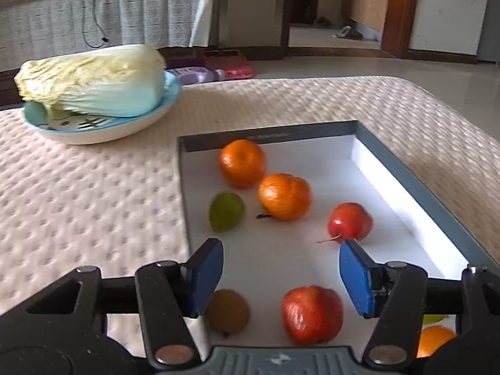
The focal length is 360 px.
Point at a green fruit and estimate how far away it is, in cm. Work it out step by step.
Position in the image: (227, 210)
Opposite edges: (226, 191), (226, 232)
Span in the image = 232 − 191 = 41 px
True span ≈ 2.9 cm
Distance = focal length × true span / span in the image = 360 × 2.9 / 41 = 25.5 cm
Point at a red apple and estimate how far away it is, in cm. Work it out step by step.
Position in the image: (348, 222)
Opposite edges: (327, 221), (373, 221)
Span in the image = 373 − 327 = 46 px
True span ≈ 3.2 cm
Distance = focal length × true span / span in the image = 360 × 3.2 / 46 = 25.0 cm
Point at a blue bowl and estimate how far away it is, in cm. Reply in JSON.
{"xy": [98, 129], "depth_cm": 32.3}
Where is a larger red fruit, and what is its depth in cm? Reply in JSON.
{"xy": [312, 314], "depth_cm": 17.3}
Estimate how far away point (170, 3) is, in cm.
148.6
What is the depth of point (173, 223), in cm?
26.8
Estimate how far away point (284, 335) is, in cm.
19.2
